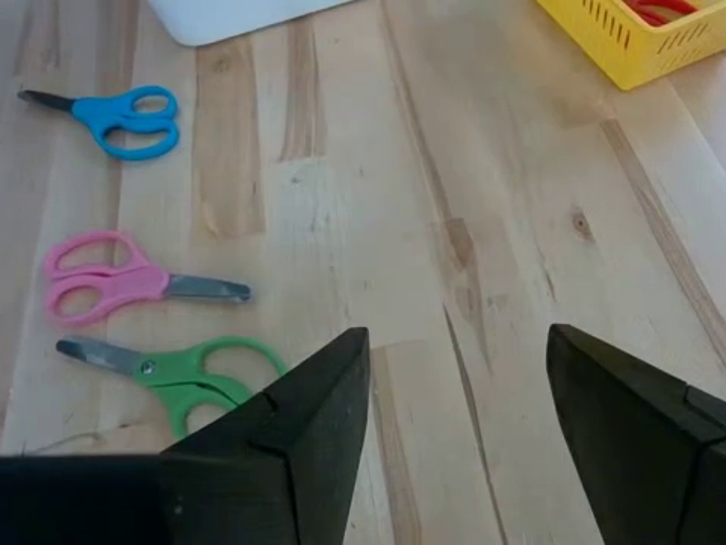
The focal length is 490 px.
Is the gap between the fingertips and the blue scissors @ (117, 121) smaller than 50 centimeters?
yes
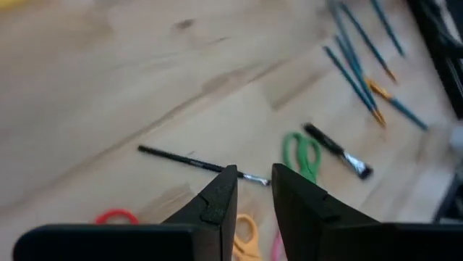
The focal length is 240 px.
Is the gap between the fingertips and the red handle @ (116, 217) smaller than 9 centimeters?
no
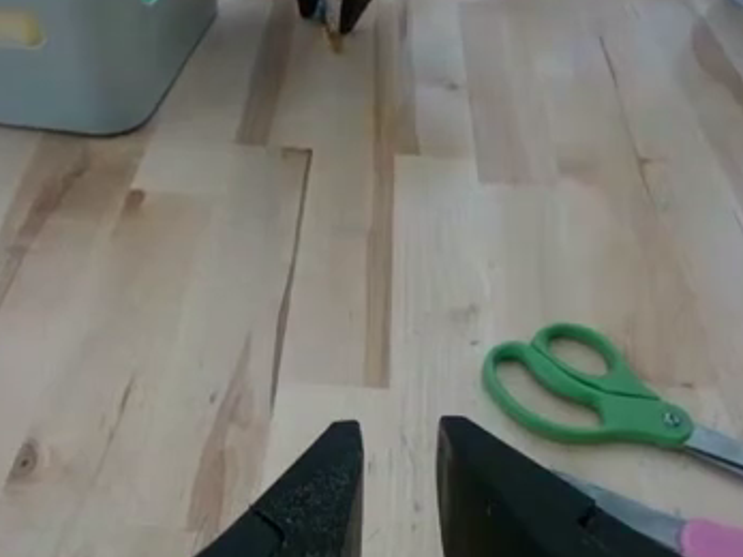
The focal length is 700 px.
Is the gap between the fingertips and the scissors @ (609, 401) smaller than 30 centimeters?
yes
